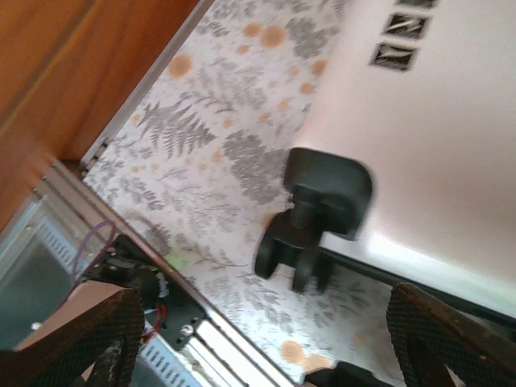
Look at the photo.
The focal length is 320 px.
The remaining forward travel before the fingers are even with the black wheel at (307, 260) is 0.117m.
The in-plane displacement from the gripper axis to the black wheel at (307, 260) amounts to 0.034m to the right and 0.076m down.
